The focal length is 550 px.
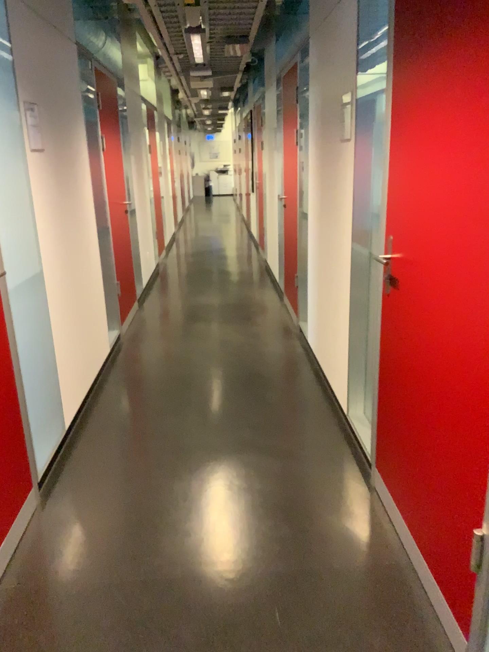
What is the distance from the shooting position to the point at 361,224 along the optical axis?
258 centimetres

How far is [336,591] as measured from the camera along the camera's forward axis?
6.12 ft

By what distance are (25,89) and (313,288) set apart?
1861 millimetres

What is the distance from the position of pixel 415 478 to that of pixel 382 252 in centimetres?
87

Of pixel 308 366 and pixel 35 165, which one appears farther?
pixel 308 366

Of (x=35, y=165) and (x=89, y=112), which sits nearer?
(x=35, y=165)

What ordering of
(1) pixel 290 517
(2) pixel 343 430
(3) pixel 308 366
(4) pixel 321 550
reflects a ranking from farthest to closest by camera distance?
1. (3) pixel 308 366
2. (2) pixel 343 430
3. (1) pixel 290 517
4. (4) pixel 321 550

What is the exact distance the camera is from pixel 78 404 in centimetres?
319

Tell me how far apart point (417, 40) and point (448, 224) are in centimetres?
60

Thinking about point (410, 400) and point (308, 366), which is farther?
point (308, 366)

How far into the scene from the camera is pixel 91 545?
2113 millimetres

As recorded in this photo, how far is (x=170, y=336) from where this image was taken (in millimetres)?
4555

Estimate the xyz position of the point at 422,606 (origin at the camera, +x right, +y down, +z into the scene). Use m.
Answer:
(0.58, 0.93, 1.77)

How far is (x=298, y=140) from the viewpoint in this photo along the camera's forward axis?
4117 millimetres

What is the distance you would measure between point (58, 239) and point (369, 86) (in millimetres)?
1725

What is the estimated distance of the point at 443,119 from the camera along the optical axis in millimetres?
1516

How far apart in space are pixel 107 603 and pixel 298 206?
127 inches

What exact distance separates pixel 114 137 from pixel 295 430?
2919 millimetres

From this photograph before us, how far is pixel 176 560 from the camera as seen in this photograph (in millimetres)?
2027

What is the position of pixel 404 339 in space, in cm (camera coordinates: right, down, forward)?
(58, 7, 196)

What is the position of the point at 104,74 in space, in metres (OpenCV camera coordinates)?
(-1.07, -1.89, 4.20)

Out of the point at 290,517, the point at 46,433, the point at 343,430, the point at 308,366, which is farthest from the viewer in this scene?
the point at 308,366

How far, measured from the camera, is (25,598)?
188 cm
